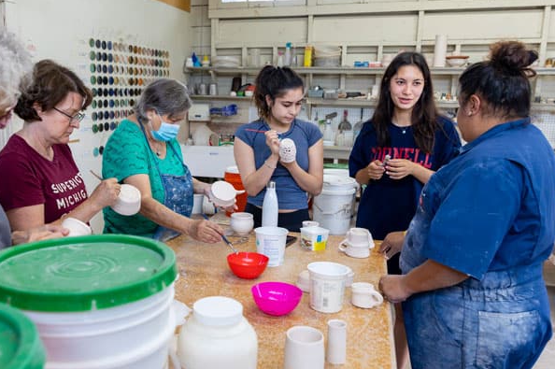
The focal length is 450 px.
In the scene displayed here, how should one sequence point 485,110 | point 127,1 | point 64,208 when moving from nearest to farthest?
point 485,110 → point 64,208 → point 127,1

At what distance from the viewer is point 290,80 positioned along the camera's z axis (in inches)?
89.7

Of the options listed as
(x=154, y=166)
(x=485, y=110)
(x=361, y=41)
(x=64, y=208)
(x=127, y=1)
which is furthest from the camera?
(x=361, y=41)

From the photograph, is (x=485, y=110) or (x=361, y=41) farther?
(x=361, y=41)

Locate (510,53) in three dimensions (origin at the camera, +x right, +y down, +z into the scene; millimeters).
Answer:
(711, -400, 1393)

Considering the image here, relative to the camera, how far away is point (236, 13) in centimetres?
524

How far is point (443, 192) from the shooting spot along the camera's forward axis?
4.66ft

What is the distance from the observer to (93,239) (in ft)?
2.56

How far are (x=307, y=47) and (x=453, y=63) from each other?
60.5 inches

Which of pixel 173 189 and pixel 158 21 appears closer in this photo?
pixel 173 189

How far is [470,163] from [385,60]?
3.81 m

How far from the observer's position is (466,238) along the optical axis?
1.28 metres

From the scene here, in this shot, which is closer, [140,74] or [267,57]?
[140,74]

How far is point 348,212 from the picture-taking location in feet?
11.9

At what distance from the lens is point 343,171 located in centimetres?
416

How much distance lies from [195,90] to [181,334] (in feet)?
16.1

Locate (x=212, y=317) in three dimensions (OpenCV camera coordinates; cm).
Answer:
(-11, 23, 77)

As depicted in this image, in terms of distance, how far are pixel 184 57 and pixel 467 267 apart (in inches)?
187

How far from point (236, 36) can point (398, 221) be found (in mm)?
3781

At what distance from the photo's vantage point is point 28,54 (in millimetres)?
1032

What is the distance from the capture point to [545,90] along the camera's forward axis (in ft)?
15.7

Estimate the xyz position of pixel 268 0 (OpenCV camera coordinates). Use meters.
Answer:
(-0.11, -2.14, 5.19)

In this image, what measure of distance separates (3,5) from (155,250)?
2860 millimetres
